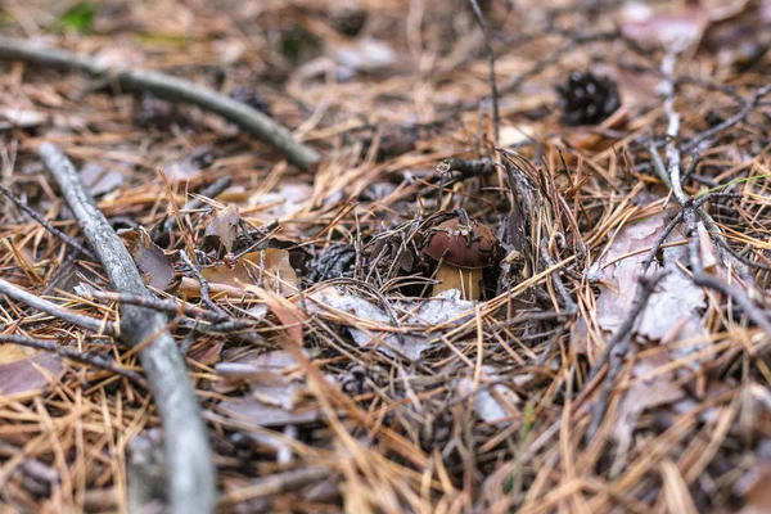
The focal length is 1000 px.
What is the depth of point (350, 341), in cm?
49.8
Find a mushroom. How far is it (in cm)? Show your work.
Location: (460, 255)
Edge pixels: (460, 220), (463, 297)
Size in pixels = √((463 − 460)² + (297 − 220)²) = 77 px
True size ≈ 4.0 cm
Depth = focal length × true size / size in pixels = 1000 × 4.0 / 77 = 51.9 cm
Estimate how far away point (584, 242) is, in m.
0.537
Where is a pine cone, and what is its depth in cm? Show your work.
Location: (587, 99)
Edge pixels: (558, 104), (617, 93)
Size in pixels = √((617 − 558)² + (104 − 93)²) = 60 px
True size ≈ 4.1 cm
Depth = focal length × true size / size in pixels = 1000 × 4.1 / 60 = 68.3 cm
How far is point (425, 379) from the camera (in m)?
0.474
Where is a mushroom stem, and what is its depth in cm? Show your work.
Location: (459, 280)
Edge pixels: (434, 276), (481, 287)
Size in pixels = √((481 − 434)² + (287 − 276)²) = 48 px
True size ≈ 2.5 cm
Depth = focal length × true size / size in pixels = 1000 × 2.5 / 48 = 52.1 cm
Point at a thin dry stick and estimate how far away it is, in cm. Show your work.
Location: (618, 351)
Edge pixels: (584, 440), (650, 276)
Size in pixels = √((650 − 584)² + (440 − 276)²) = 177 px
True size ≈ 8.1 cm
Depth = focal length × true size / size in pixels = 1000 × 8.1 / 177 = 45.8 cm
